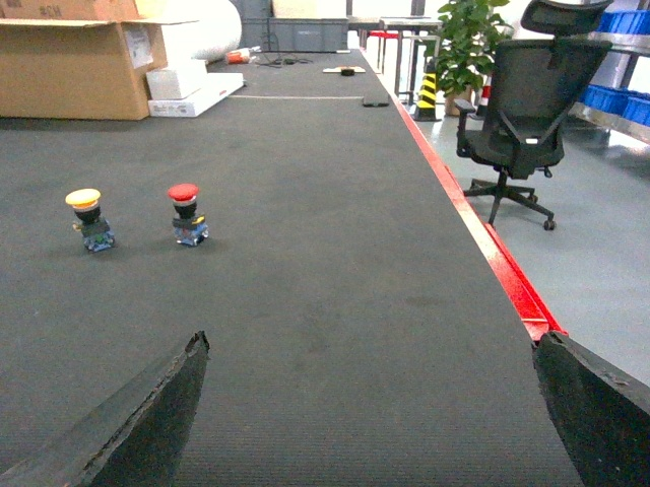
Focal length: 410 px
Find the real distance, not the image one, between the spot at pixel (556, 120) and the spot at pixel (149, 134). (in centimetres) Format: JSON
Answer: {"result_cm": 192}
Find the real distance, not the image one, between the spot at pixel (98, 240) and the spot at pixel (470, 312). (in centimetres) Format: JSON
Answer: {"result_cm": 48}
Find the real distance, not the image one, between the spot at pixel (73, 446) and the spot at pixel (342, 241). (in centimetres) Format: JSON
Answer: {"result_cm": 53}
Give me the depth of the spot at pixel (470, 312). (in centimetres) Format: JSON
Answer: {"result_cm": 45}
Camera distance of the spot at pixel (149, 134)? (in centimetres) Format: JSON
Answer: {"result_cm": 105}
